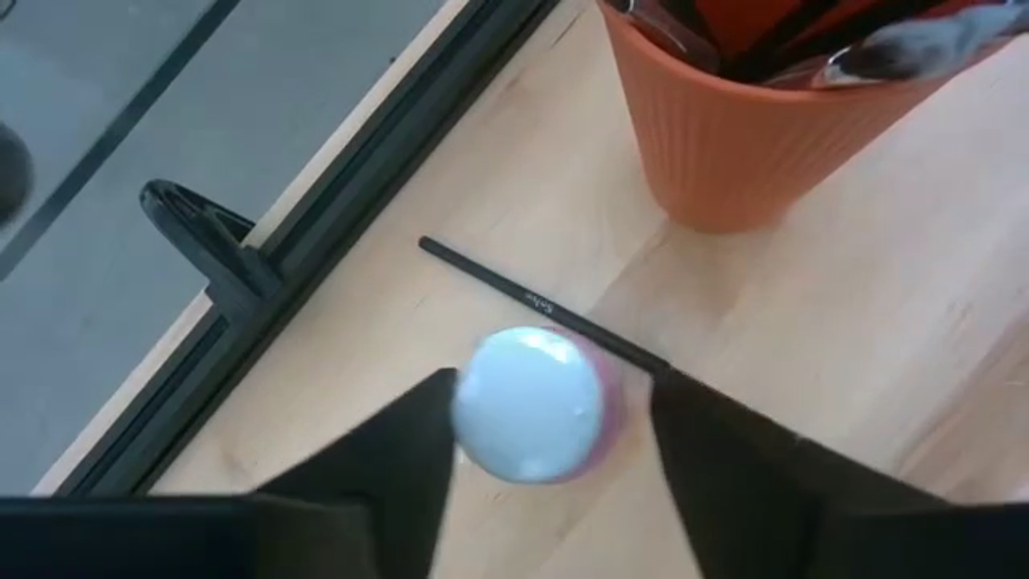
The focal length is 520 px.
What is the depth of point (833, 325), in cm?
17.1
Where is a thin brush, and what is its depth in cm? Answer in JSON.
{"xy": [539, 303], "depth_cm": 19.2}
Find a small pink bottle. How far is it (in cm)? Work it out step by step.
Pixel: (531, 401)
Opposite edges: (537, 327), (537, 483)
Span in pixels = 483 - 327 = 156 px
Real span ~ 2.6 cm
Distance = focal length * real span / span in pixels = 520 * 2.6 / 156 = 8.7 cm
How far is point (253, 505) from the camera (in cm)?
3.5
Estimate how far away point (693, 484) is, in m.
0.088
